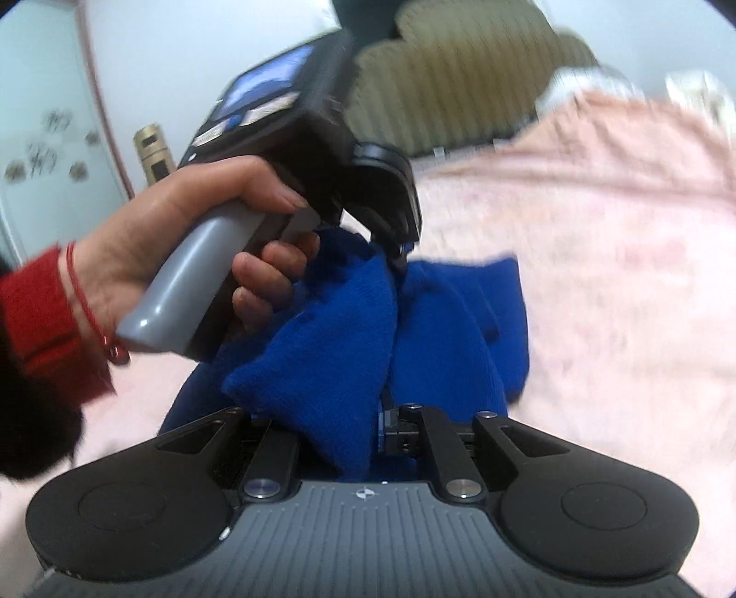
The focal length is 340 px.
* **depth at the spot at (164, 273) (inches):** 5.3
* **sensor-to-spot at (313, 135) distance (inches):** 6.2
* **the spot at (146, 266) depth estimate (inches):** 5.3
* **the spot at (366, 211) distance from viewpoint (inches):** 8.8
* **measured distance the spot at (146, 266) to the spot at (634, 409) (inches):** 9.7
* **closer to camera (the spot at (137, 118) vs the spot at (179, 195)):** spot at (179, 195)
